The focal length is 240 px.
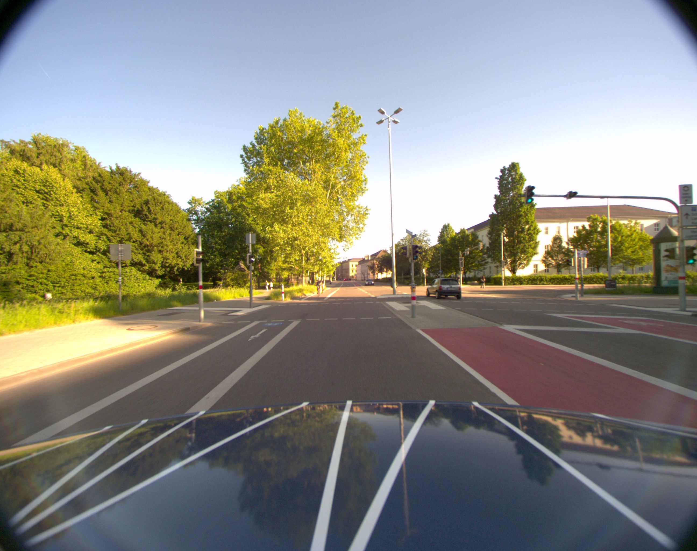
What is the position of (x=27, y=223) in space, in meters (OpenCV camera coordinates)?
(-24.38, -4.08, 18.49)

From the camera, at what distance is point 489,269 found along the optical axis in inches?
2321

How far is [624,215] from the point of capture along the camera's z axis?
51690mm

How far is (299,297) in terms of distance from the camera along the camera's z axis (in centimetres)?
2115

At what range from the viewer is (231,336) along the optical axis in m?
7.78

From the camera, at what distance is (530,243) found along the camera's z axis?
40.7 metres

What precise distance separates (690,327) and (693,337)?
96.7 inches

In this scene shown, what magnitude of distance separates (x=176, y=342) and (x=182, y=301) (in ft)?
34.4

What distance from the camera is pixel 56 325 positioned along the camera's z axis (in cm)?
882

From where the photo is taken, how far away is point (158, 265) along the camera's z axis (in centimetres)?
2818

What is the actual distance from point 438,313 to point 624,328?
5483 millimetres

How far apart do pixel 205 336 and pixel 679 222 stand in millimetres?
20119

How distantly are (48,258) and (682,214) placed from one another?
40.2 meters

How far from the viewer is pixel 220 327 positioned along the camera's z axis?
9.15 m

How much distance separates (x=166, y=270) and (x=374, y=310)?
100ft

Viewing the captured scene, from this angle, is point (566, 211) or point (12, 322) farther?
point (566, 211)

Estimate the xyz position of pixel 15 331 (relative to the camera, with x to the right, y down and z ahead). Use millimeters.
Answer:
(-10731, 1698, 7851)

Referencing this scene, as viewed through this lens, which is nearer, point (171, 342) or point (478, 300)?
point (171, 342)

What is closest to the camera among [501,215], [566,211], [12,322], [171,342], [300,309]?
[171,342]

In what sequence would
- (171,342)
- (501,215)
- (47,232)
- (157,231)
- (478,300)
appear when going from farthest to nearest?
(501,215) > (157,231) > (47,232) > (478,300) > (171,342)

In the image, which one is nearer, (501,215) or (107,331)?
(107,331)

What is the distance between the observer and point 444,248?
168 ft

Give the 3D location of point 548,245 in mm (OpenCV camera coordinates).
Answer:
(43255, -7129, 53209)
